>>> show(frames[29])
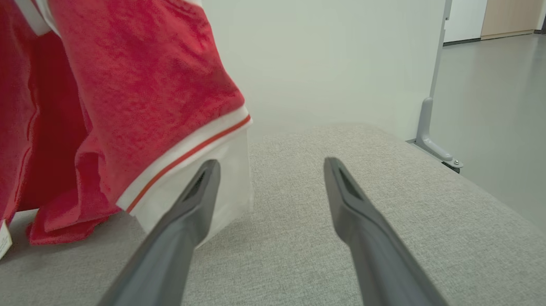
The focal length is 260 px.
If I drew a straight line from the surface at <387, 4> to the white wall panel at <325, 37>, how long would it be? 20.9 cm
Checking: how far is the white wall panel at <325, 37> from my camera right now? 74.4 cm
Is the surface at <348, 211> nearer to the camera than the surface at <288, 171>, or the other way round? the surface at <348, 211>
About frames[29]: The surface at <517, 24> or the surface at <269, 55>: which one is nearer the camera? the surface at <269, 55>
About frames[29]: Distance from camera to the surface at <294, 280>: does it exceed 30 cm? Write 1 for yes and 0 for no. 0
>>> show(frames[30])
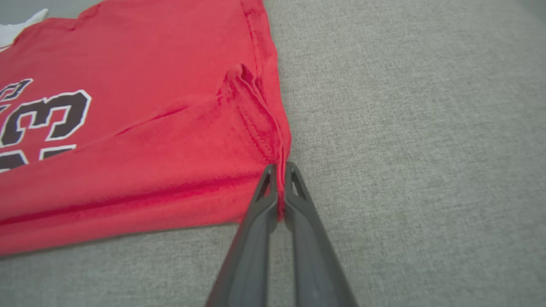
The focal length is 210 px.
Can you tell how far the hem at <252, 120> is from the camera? 12.1 cm
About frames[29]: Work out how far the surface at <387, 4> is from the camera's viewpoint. 74.6 cm
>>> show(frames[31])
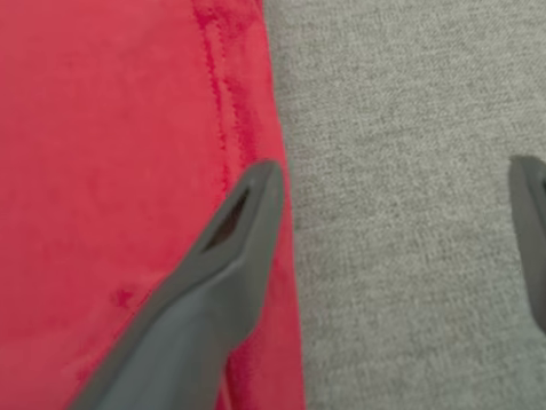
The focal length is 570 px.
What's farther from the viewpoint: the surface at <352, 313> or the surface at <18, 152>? the surface at <18, 152>
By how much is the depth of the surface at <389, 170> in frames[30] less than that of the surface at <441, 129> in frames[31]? 2.1 cm
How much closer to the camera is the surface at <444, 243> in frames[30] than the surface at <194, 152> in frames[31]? 4.4 cm
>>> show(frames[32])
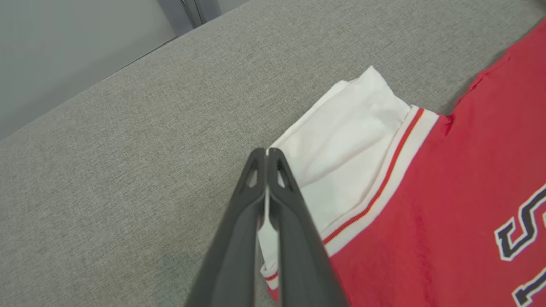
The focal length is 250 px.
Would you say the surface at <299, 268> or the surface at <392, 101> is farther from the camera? the surface at <392, 101>
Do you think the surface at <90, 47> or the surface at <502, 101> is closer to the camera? the surface at <502, 101>
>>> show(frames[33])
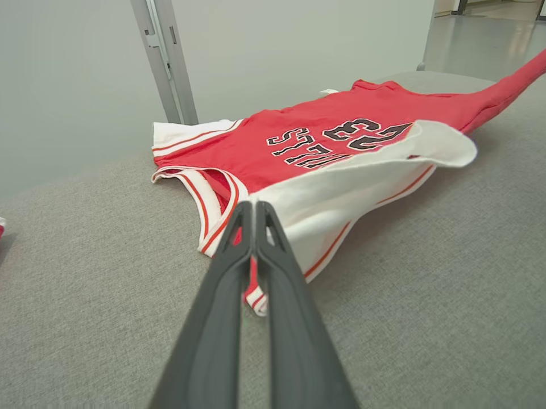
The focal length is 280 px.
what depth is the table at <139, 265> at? 23.1 cm
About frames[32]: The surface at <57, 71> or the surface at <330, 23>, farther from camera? the surface at <57, 71>
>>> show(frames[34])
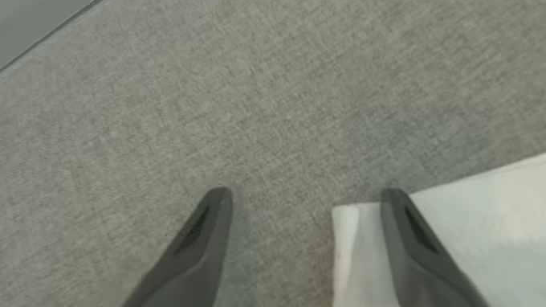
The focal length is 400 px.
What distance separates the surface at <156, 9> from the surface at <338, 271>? 9.9 cm
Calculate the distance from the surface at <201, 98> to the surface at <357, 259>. 6.3 cm
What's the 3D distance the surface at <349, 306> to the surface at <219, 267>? 3.3 cm
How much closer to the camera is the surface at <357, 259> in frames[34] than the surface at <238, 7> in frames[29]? 55.6 cm
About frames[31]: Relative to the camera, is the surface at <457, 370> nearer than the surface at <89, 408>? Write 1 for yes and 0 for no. 0
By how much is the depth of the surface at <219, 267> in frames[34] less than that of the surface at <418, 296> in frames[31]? 2.4 cm
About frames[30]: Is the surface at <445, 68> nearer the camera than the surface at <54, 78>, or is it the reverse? the surface at <445, 68>
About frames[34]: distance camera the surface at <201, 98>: 11.6 cm
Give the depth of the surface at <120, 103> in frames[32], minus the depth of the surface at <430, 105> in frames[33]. -21.0 cm
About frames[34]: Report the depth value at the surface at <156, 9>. 13.1 cm
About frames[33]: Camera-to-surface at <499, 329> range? 20.0 cm
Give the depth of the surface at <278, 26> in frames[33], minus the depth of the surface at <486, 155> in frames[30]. 63.0 cm
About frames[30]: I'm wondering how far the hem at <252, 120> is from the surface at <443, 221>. 10.8 cm
